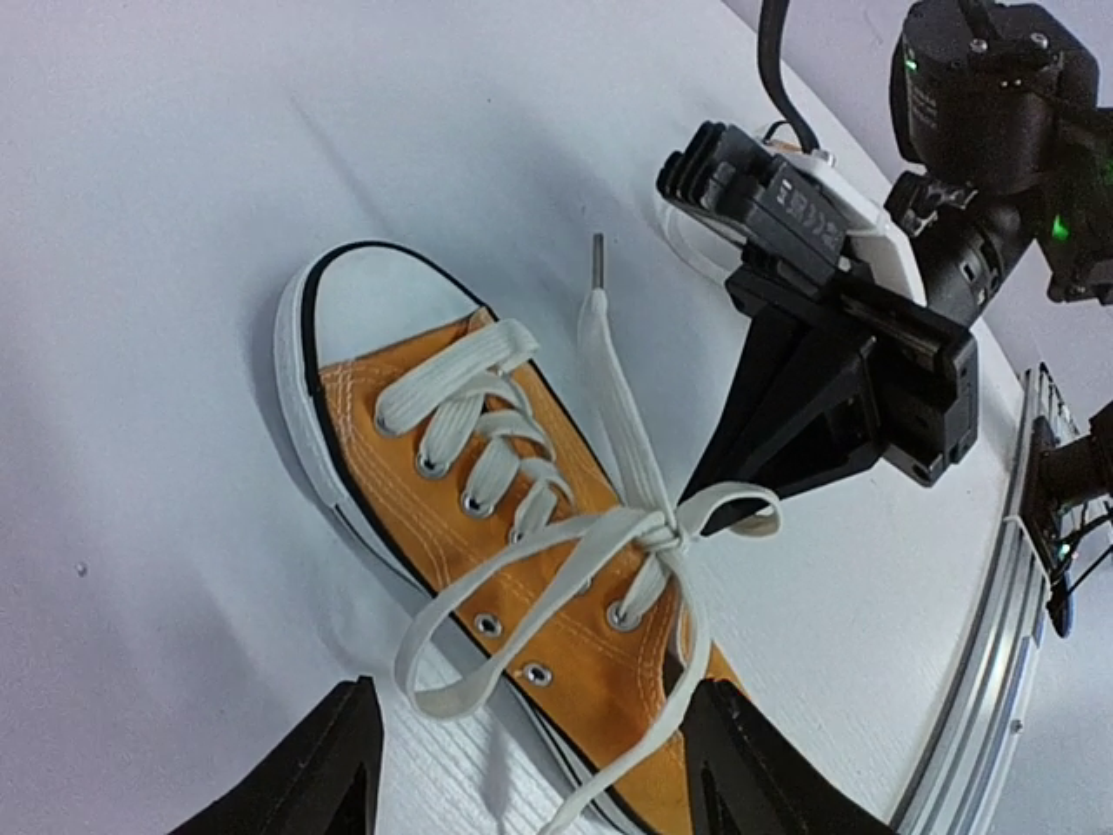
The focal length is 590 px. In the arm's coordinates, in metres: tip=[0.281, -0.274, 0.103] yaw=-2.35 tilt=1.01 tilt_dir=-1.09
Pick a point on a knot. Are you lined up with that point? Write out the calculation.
Knot: pixel (665, 527)
Going straight down, the gripper lands at: (414, 699)
Error right in the picture: about 0.050 m
Error up in the picture: about 0.047 m
Picture right, in the arm's axes = (cos(yaw), sin(yaw)) = (cos(-2.35), sin(-2.35)) = (-0.703, -0.711)
Picture up, in the arm's axes = (-sin(yaw), cos(yaw)) = (0.711, -0.703)
Move = error right * picture right + error up * picture up = 0.050 * (-0.703, -0.711) + 0.047 * (0.711, -0.703) = (-0.002, -0.069) m
Goal = tip + move = (0.281, -0.274) + (-0.002, -0.069) = (0.279, -0.343) m
Length of the move = sqrt((-0.002)^2 + (-0.069)^2) = 0.069 m
Lined up (within 0.02 m)? 0.069 >= 0.02, so no
